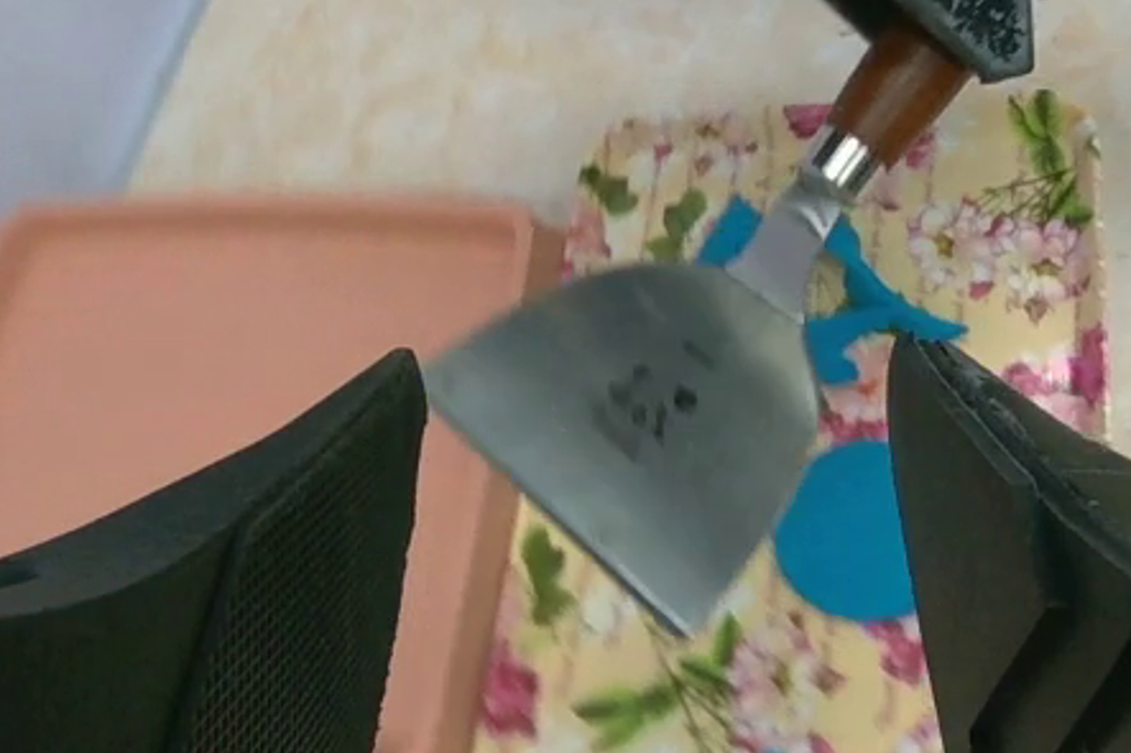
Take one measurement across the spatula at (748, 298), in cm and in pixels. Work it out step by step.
Physical size ≈ 14.0 cm
Endpoints: (547, 511), (964, 70)
Apparent size = √((964 - 547)² + (511 - 70)²) = 607 px
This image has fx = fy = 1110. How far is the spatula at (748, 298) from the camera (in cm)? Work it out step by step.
Depth = focal length × physical size / apparent size = 1110 × 14.0 / 607 = 25.6 cm
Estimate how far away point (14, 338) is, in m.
0.579
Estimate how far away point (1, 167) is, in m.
0.594
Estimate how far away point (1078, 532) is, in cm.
8.5
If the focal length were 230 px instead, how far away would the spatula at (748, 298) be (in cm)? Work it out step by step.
Depth = focal length × physical size / apparent size = 230 × 14.0 / 607 = 5.3 cm
